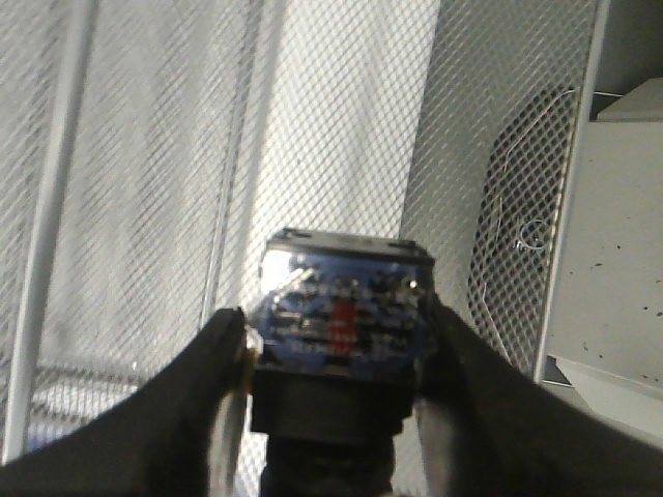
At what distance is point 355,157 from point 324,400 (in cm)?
20.1

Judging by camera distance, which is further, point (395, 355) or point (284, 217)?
point (284, 217)

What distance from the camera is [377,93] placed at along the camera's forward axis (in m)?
0.285

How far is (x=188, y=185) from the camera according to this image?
0.955 feet

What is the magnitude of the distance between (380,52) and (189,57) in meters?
0.108

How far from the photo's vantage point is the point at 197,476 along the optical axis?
0.082m

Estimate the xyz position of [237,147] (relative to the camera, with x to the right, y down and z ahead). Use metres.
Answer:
(-0.054, -0.045, 0.291)

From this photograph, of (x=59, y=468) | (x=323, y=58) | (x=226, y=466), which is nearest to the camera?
(x=59, y=468)

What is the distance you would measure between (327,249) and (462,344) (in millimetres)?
32

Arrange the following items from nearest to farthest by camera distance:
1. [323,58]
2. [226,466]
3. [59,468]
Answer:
[59,468] → [226,466] → [323,58]

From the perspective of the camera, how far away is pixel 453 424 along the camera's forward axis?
0.088 meters

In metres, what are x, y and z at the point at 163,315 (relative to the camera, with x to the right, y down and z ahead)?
(-0.102, 0.054, 0.307)

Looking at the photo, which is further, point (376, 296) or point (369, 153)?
point (369, 153)

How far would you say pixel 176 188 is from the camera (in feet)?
0.953

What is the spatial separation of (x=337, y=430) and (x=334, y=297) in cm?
2.7

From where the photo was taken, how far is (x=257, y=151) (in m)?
0.291

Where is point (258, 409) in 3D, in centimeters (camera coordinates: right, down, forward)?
(-1.5, 3.8, 10.5)

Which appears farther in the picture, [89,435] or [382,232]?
[382,232]

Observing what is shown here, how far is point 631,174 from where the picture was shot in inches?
27.65

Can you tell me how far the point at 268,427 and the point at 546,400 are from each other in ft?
0.181

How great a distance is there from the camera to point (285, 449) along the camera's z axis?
105 millimetres

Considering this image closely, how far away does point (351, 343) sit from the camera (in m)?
0.101

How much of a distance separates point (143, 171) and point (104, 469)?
25.0cm
